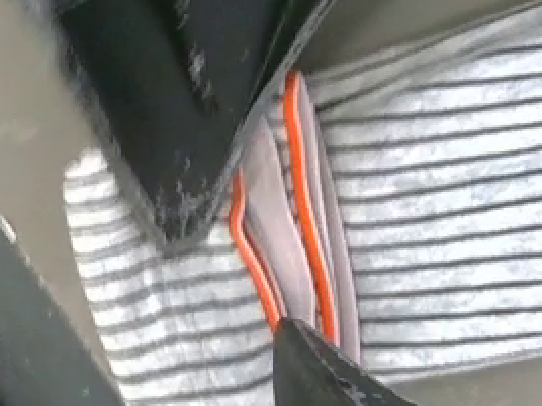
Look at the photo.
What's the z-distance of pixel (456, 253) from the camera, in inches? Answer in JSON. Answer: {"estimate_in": 8}
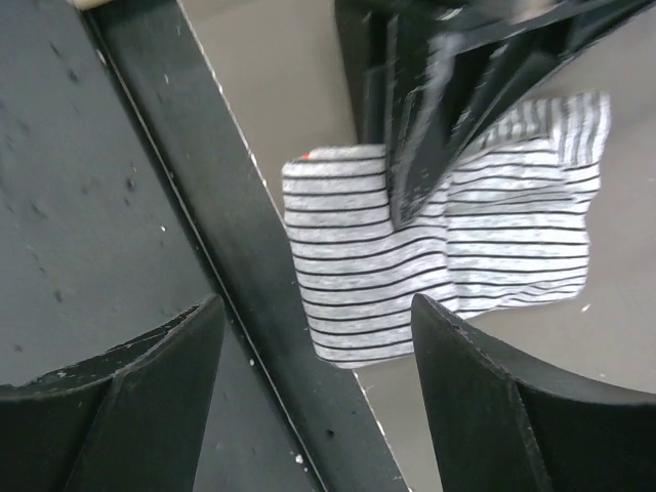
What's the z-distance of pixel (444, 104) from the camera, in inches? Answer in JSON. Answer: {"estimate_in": 5}
